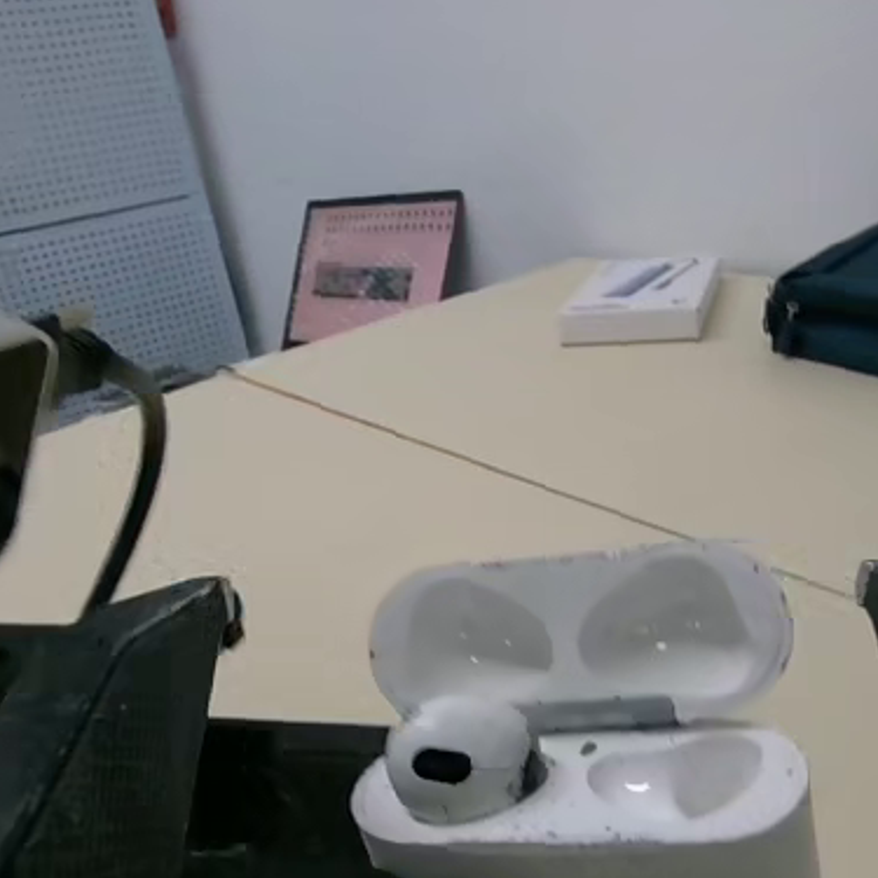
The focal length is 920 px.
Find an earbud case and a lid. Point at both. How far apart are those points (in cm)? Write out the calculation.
Earbud case: pixel (661, 855), depth ≈ 9.4 cm
Lid: pixel (654, 635), depth ≈ 11.3 cm
Offset across the image ≈ 2.0 cm
Depth offset = 11.3 - 9.4 = 1.9 cm
Distance = sqrt(offset across the image^2 + depth offset^2) = sqrt(2.0^2 + 1.9^2) = 2.8 cm
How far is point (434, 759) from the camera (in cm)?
10.2
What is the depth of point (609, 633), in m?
0.114
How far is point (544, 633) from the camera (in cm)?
11.6
